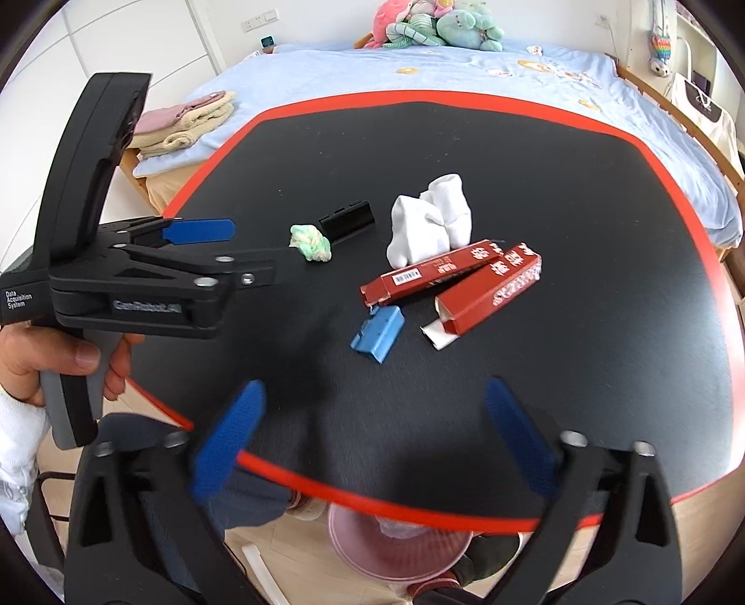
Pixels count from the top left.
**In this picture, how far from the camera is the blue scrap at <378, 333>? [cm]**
16.0 cm

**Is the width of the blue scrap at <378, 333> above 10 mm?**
Yes

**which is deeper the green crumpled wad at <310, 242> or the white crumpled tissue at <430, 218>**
The green crumpled wad

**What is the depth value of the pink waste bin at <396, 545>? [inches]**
15.6 in

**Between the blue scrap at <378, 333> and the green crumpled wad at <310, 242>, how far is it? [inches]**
3.5 in

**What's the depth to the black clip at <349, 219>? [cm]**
21.5 cm

